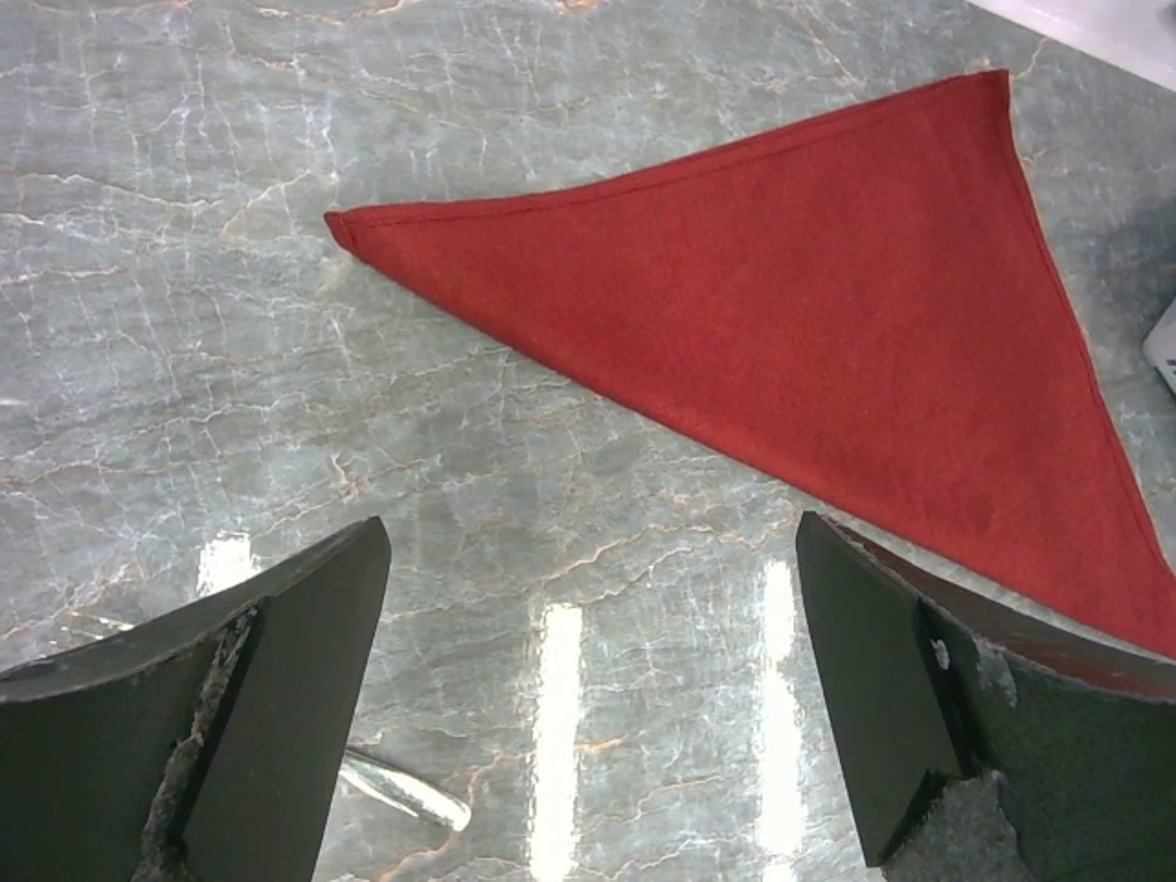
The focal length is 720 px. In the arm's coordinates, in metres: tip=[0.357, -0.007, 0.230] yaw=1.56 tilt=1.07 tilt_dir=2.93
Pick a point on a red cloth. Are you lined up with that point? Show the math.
Red cloth: pixel (827, 294)
Where the gripper would land if lowered straight down: (441, 547)
Offset right in the picture ≈ 0.232 m
Offset up in the picture ≈ 0.158 m
Picture right, in the arm's axes = (cos(yaw), sin(yaw)) = (cos(1.56), sin(1.56)) = (0.011, 1.000)
Picture up, in the arm's axes = (-sin(yaw), cos(yaw)) = (-1.000, 0.011)
Move = offset right * picture right + offset up * picture up = 0.232 * (0.011, 1.000) + 0.158 * (-1.000, 0.011) = (-0.155, 0.234) m
Target = tip + move = (0.357, -0.007) + (-0.155, 0.234) = (0.202, 0.227) m
Length of the move = sqrt((-0.155)^2 + 0.234^2) = 0.281 m
Lined up (within 0.02 m)? 0.281 >= 0.02, so no
